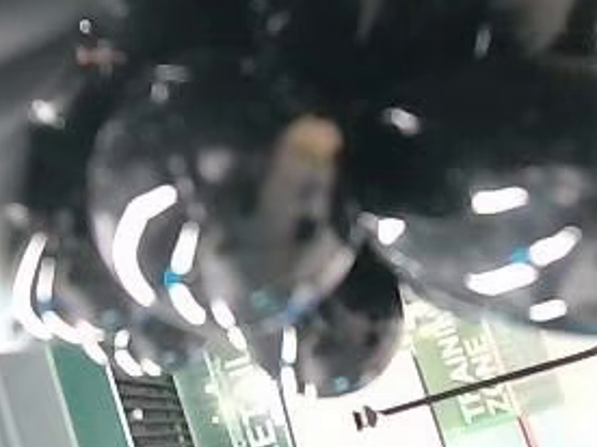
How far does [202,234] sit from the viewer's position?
2.66 inches

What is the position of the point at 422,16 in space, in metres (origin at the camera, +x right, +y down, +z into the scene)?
(0.013, -0.021, 0.071)

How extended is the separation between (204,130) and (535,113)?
1.25 inches

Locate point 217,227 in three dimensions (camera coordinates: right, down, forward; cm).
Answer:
(-0.8, 0.1, 6.7)

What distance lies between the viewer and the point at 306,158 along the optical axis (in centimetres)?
6.9

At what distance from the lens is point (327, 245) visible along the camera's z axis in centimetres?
7.2

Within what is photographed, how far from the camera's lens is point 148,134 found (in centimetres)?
7.2

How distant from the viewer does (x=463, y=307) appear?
75 millimetres

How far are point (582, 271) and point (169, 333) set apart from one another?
0.052 metres

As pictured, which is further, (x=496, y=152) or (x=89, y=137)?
(x=89, y=137)

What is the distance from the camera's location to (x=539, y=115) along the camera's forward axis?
65 millimetres

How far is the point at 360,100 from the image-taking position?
0.078m

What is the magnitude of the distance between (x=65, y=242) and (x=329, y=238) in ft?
0.133

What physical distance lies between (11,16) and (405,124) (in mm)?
40

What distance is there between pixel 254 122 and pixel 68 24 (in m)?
0.020

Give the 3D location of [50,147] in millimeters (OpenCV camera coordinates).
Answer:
(-34, -10, 92)

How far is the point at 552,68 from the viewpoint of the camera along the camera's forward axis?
2.71 inches

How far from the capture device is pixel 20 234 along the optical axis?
0.092 m

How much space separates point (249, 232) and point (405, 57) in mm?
26
